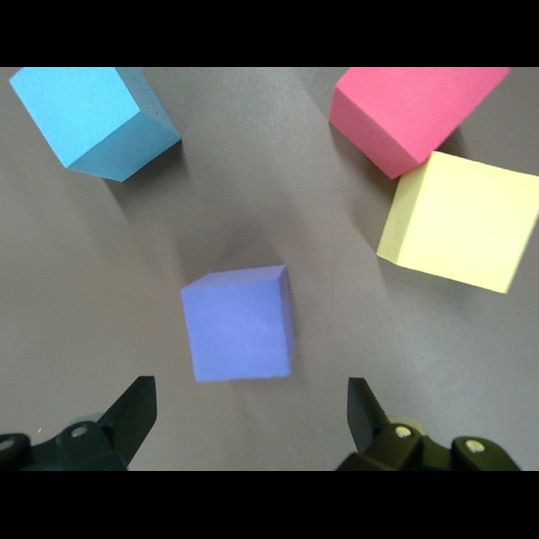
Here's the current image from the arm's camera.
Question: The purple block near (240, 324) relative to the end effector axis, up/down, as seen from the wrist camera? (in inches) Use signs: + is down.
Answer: -1.1

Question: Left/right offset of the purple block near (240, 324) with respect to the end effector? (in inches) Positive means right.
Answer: -0.3

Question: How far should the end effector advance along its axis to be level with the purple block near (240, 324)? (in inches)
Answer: 1.3

